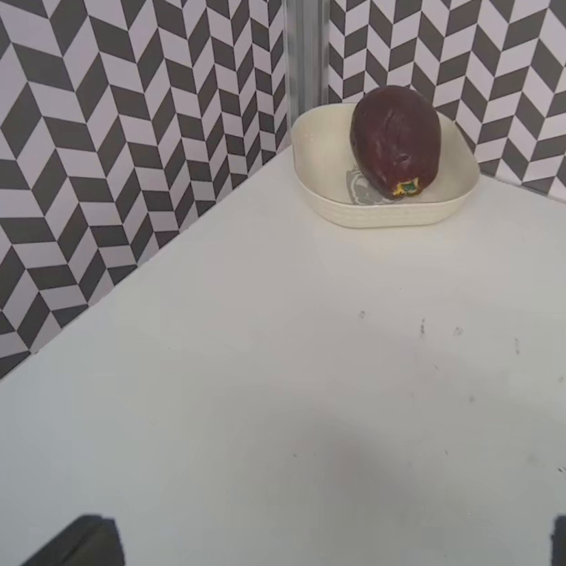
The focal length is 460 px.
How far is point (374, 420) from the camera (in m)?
0.264
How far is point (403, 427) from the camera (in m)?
0.262
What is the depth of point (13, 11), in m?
0.267
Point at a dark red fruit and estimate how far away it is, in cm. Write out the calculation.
Location: (394, 141)
Edge pixels: (350, 142), (441, 142)
Span in the image = 441 - 350 = 91 px
Physical span ≈ 7.4 cm
Distance = focal length × physical span / span in the image = 460 × 7.4 / 91 = 37.4 cm
